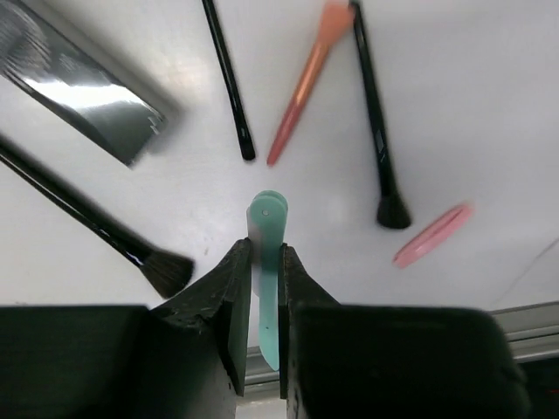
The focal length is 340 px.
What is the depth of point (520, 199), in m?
0.29
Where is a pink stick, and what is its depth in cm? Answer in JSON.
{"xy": [432, 234], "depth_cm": 29.5}
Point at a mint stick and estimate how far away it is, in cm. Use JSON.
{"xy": [265, 218], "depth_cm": 13.9}
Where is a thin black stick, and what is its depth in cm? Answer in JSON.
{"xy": [227, 78], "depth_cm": 23.1}
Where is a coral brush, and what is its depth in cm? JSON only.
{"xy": [306, 78], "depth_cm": 23.2}
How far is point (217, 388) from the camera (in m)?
0.07
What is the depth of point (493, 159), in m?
0.28
